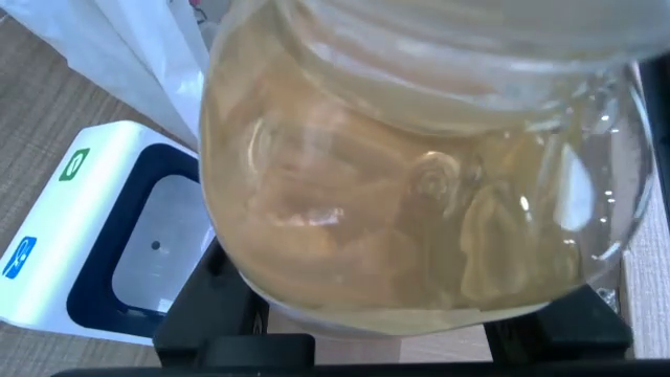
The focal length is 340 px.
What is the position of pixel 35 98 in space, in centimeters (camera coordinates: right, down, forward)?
(-16.1, -4.8, 18.3)

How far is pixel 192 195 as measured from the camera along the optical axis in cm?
19.3

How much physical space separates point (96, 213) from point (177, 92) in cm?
6.8

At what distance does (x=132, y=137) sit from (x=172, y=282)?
77mm

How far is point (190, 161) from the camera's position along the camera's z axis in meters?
0.186

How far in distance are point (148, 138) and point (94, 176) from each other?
0.097 feet

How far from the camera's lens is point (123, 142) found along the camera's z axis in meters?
0.167

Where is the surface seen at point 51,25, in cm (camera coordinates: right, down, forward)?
(-13.3, -7.6, 16.0)

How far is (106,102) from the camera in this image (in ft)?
0.679

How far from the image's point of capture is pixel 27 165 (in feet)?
0.588

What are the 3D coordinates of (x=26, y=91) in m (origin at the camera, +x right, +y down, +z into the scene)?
(-0.163, -0.051, 0.180)

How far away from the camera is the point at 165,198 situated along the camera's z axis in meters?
0.181

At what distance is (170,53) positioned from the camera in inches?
6.44

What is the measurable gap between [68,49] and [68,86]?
0.035 metres

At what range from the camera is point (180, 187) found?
0.187m

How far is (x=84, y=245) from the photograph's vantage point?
0.496ft

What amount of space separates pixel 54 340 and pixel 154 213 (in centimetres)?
9.0
